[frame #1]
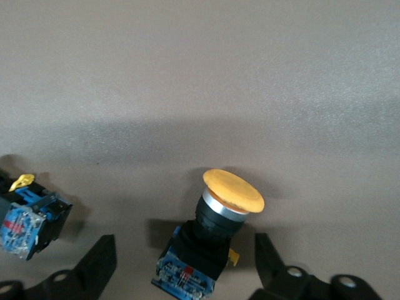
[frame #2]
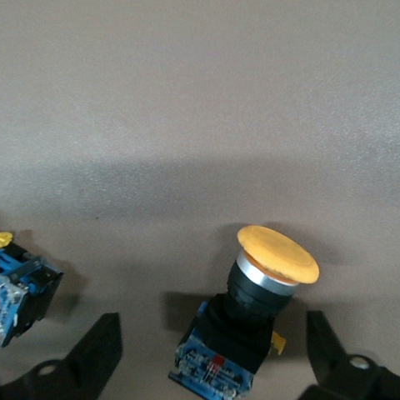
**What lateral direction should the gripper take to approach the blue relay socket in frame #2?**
left

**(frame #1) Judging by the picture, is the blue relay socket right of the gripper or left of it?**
left

